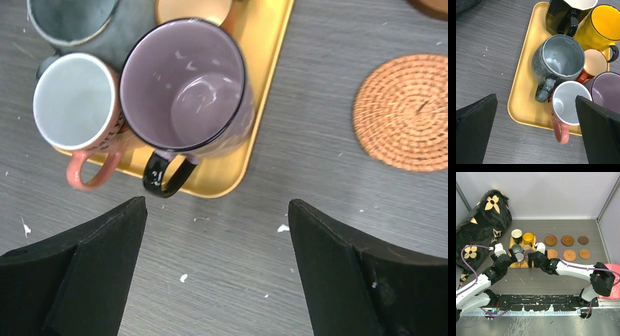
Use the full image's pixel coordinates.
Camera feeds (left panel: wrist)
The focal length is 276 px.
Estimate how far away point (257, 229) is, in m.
0.25
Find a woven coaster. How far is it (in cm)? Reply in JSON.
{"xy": [409, 113], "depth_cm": 22.3}
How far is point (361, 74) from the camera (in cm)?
23.7
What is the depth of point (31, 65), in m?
0.31
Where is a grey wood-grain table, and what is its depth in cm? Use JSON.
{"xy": [245, 280], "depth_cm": 25.2}
